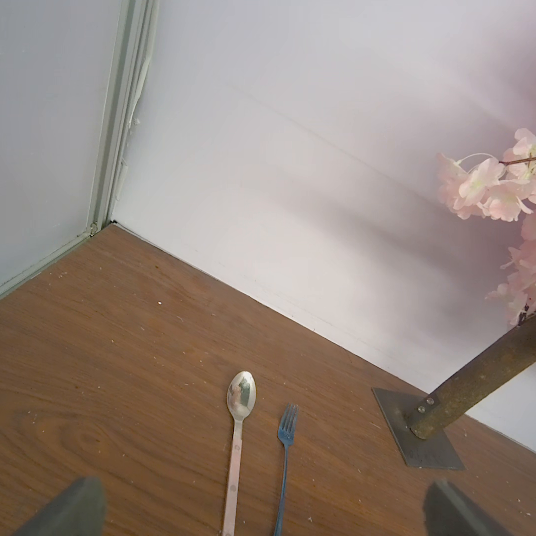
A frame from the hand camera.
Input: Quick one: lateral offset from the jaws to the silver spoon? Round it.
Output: Approximately 3 centimeters left.
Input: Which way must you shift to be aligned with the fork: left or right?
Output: That's right.
